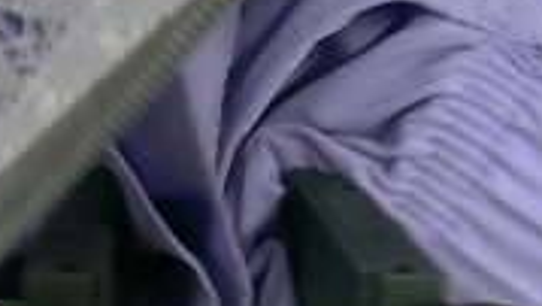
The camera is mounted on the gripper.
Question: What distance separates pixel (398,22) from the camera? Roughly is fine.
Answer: approx. 0.11 m

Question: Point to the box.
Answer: no box in view

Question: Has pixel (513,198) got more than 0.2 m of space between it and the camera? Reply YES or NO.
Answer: NO

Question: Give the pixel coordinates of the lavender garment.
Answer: (455,74)

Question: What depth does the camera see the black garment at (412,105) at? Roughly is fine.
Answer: no black garment in this image

